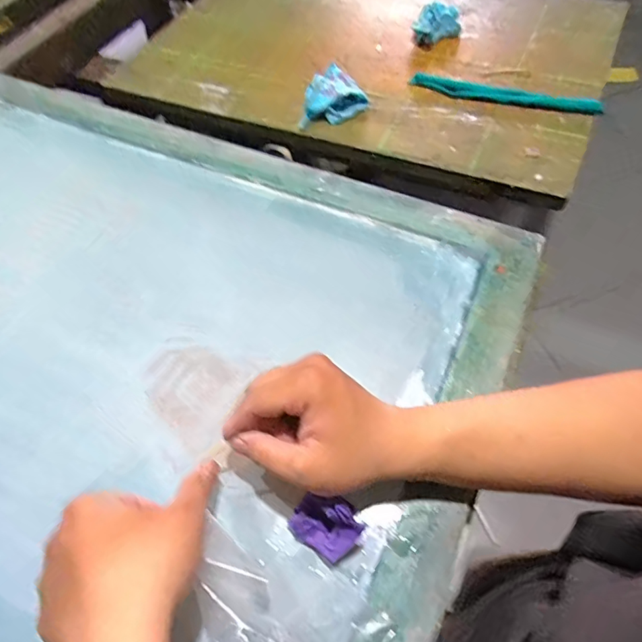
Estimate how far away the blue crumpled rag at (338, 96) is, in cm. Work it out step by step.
Endpoints: (304, 101), (369, 101)
True span ≈ 7.7 cm
Span in the image = 369 − 304 = 65 px
Focal length ≈ 490 px
Depth = focal length × true span / span in the image = 490 × 7.7 / 65 = 58.0 cm
